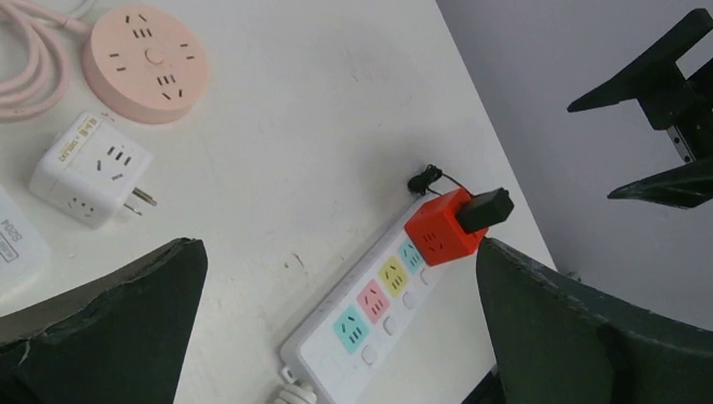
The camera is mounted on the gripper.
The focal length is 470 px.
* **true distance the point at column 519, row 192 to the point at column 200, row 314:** 61.7 centimetres
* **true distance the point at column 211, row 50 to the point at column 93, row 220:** 23.2 centimetres
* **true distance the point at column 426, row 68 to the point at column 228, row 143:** 41.0 centimetres
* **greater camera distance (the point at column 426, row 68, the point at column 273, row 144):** The point at column 426, row 68
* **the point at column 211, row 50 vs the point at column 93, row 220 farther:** The point at column 211, row 50
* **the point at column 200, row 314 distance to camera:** 41.1 centimetres
